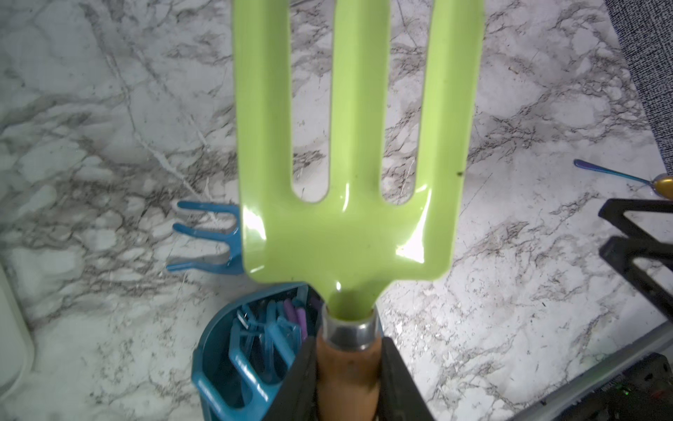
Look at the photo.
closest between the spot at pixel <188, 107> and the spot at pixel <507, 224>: The spot at pixel <188, 107>.
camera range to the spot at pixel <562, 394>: 31.8 cm.
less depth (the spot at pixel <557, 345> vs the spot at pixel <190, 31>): The spot at pixel <190, 31>.
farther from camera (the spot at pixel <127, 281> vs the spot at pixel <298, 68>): The spot at pixel <298, 68>.
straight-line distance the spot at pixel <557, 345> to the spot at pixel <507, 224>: 17.2 cm.
